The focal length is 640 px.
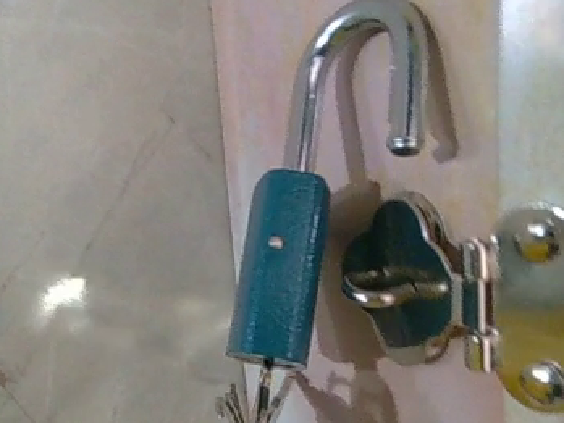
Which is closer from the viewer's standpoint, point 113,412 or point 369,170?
point 369,170

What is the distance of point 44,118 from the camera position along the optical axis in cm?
11.2

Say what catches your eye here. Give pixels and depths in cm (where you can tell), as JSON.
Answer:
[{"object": "key", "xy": [254, 417]}, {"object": "padlock", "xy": [283, 265], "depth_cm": 8.1}]

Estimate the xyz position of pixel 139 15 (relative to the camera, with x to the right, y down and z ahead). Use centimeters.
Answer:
(-2.7, -3.7, 12.0)

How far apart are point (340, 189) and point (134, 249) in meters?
0.047

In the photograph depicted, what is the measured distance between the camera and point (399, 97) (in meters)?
0.073

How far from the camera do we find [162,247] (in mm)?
126

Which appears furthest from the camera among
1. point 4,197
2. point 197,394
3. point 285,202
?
point 197,394

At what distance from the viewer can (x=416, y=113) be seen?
7.3 centimetres

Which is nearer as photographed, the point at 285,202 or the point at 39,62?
the point at 285,202

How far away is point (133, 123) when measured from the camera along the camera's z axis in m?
0.121

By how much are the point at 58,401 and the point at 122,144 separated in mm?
50

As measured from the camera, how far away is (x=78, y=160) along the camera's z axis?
11.5cm

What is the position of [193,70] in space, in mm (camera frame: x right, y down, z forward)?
(-18, -28, 127)

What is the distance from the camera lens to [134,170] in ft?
0.399

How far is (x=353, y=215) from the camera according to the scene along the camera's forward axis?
3.65 inches

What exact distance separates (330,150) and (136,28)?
0.162ft
